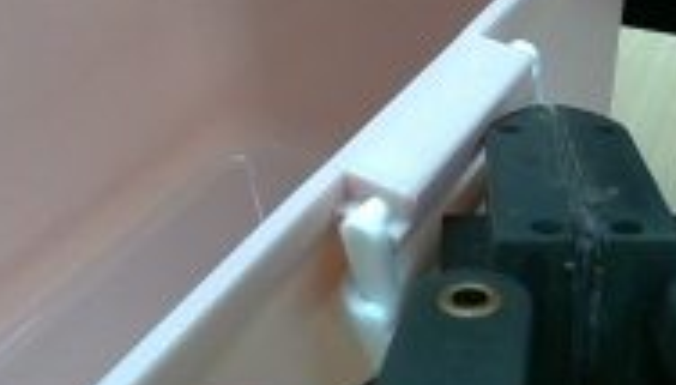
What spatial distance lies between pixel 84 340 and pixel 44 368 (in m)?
0.012

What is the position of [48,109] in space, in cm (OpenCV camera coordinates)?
(-8.1, -2.5, 24.3)

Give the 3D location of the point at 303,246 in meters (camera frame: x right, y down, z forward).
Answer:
(-0.003, 0.005, 0.082)

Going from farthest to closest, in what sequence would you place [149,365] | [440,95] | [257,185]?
[257,185] → [440,95] → [149,365]

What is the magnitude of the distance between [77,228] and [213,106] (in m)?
0.061

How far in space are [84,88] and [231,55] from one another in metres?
0.052

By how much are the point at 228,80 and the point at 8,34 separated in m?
0.077

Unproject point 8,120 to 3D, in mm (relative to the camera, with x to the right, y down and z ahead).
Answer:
(-88, -21, 233)

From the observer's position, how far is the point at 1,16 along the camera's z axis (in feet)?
0.738

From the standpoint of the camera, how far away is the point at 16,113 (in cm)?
23.5

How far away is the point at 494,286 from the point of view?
6.9 centimetres

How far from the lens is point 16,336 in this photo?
0.799 ft

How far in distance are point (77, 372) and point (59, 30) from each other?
96 millimetres

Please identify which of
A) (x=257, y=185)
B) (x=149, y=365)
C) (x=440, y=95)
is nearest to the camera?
(x=149, y=365)

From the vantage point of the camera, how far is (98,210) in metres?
0.265

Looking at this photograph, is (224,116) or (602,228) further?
(224,116)

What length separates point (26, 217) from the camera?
0.247 meters

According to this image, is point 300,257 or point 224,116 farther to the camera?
point 224,116

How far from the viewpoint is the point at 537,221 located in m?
0.076

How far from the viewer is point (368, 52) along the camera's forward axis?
25.1 centimetres

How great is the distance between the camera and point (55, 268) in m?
0.255

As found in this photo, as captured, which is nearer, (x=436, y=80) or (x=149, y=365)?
(x=149, y=365)
